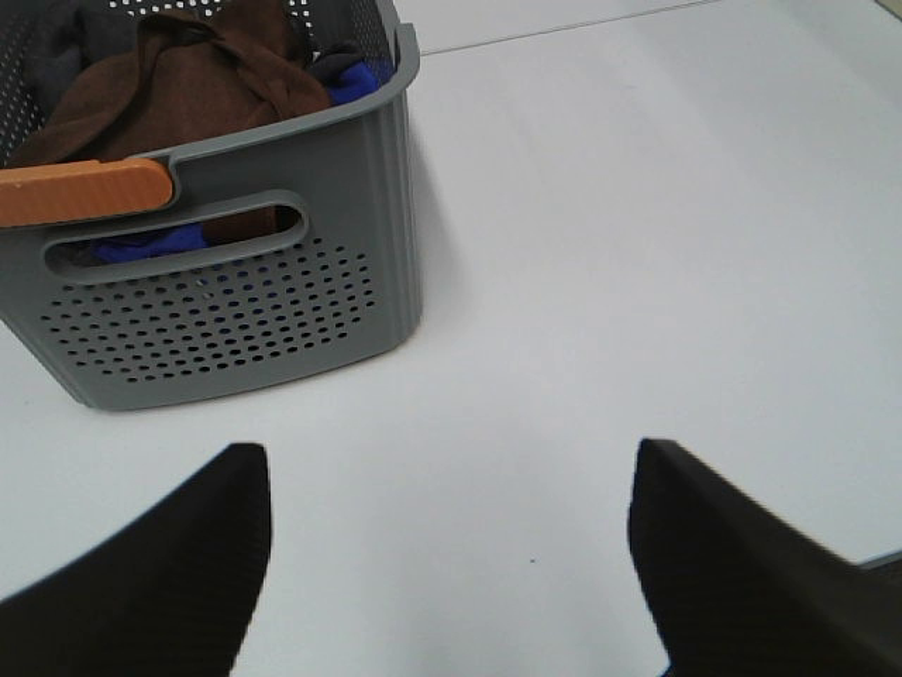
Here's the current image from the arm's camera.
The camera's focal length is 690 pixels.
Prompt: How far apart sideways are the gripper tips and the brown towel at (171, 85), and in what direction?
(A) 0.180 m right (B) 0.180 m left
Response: B

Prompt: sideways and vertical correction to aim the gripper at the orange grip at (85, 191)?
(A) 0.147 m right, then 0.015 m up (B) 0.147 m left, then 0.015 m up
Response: B

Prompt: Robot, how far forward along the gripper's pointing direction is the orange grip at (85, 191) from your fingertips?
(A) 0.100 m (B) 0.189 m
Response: B

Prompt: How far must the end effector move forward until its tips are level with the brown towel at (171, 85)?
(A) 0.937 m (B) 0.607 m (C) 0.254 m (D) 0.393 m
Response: D

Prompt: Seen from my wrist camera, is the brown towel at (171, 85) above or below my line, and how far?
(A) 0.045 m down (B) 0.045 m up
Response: B

